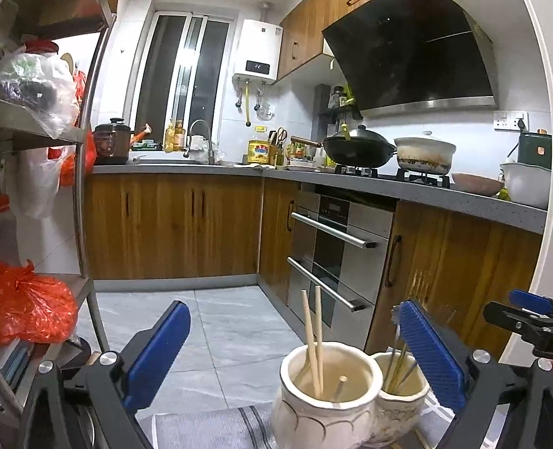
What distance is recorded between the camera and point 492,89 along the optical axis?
2.109ft

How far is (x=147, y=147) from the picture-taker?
179.1 centimetres

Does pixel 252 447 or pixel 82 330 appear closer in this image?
pixel 252 447

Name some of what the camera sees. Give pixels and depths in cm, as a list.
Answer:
- oven (333,262): 91.9 cm
- tiled floor (220,326): 124.3 cm

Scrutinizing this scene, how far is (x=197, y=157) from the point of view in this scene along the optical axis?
1834 millimetres

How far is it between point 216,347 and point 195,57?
2183 mm

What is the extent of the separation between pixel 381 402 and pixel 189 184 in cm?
144.2

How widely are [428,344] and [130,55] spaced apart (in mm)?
2194

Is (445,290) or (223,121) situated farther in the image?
(223,121)

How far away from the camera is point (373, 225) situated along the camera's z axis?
0.731 metres

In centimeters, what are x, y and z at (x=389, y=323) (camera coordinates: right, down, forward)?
(31.8, 28.1, 64.9)

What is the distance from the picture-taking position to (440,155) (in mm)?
742

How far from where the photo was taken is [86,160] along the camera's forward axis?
1.017m

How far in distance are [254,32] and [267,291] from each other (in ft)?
6.470

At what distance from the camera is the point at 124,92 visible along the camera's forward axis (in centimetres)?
147.6

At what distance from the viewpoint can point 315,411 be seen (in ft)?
0.490

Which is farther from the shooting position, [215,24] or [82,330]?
[215,24]

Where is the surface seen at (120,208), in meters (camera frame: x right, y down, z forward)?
(-0.901, -0.097, 1.298)
